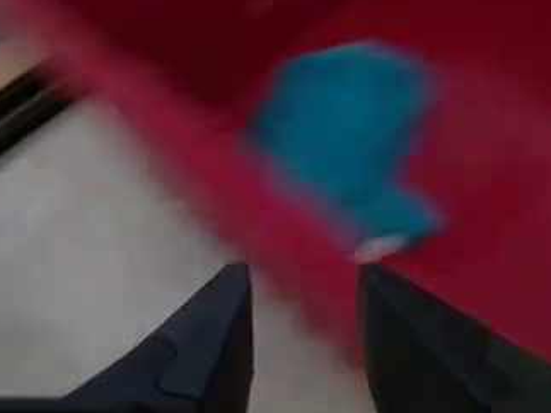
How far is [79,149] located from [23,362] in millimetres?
213

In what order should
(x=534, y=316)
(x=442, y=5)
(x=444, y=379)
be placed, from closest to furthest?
(x=444, y=379)
(x=534, y=316)
(x=442, y=5)

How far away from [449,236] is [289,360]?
0.461 ft

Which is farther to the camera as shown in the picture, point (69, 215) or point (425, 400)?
point (69, 215)

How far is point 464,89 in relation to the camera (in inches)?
14.53

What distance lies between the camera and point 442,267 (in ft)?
1.018

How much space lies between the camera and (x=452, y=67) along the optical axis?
1.248 feet

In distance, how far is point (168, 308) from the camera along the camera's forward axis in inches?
16.70

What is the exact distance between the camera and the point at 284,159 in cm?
36.3

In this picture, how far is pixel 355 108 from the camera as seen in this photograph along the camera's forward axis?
1.204 ft

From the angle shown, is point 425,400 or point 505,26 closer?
point 425,400

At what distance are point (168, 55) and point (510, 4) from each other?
24.4 cm

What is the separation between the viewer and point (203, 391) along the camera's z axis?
0.199ft

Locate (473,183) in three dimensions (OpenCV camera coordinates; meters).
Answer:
(0.117, -0.014, 0.333)

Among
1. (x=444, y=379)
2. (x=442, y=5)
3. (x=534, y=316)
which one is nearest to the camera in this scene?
(x=444, y=379)

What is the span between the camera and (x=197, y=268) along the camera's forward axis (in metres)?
0.437

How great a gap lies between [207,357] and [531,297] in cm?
26.3

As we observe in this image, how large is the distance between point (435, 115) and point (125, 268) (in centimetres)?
26.9

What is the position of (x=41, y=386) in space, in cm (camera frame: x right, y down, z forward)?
(-17.7, 13.6, 41.2)

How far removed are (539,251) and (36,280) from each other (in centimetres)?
38.6

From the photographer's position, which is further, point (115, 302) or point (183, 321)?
point (115, 302)

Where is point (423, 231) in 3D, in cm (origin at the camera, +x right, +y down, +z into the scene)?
(8.4, 1.4, 32.0)

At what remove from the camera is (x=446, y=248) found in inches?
12.43
